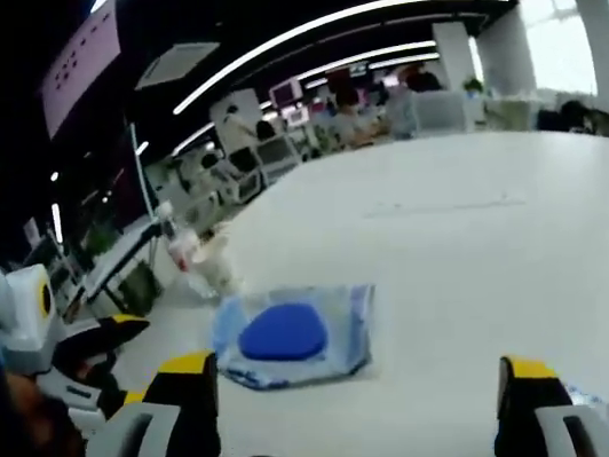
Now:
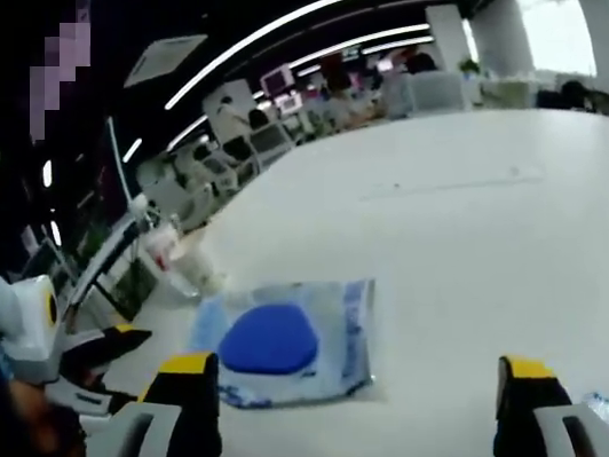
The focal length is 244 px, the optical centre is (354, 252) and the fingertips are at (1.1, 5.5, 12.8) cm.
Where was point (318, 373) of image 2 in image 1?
[328, 358]
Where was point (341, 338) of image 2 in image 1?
[347, 331]
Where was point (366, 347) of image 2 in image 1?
[367, 336]
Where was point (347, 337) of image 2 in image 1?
[352, 329]
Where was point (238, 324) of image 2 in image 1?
[256, 321]
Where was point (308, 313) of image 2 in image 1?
[319, 311]
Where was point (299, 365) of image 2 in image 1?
[311, 352]
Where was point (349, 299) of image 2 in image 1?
[354, 298]
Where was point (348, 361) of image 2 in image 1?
[353, 347]
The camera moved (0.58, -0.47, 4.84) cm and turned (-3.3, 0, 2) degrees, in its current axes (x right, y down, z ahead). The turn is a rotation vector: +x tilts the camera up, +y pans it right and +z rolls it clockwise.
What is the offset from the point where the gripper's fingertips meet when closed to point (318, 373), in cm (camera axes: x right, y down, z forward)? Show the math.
Match in image 1: (328, 358)
Lens distortion: too large to triangulate
Depth ≈ 16.6 cm
Right of the camera ≈ -2.7 cm
Down from the camera ≈ 9.2 cm
From the fingertips = (right, down, depth) - fingertips = (-2.7, 9.2, 16.6) - (1.1, 5.5, 12.8) = (-3.8, 3.7, 3.8) cm
If I closed now, would that point be between the fingertips? no
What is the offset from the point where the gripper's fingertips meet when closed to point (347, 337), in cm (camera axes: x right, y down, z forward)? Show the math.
Match in image 1: (352, 329)
Lens distortion: small
With the camera's turn undone = (352, 329) rotated by (3.3, 0, -2) degrees = (354, 314)
Shift in y = 314 - 337 = -23 px
Pixels from centre = 314 - 252 = 62 px
Depth = (focal length × move down - pixels from centre × move ahead) / shift = (244 × (-0.47) - 62 × 4.84) / (-23) = (-114.68 - 300.08) / (-23) = -414.76 / (-23) = 18.0 cm
Right of the camera ≈ -0.6 cm
Down from the camera ≈ 6.6 cm
From the fingertips = (right, down, depth) - fingertips = (-0.6, 6.6, 18.0) - (1.1, 5.5, 12.8) = (-1.7, 1.1, 5.2) cm
If I closed now, would that point be between the fingertips? no
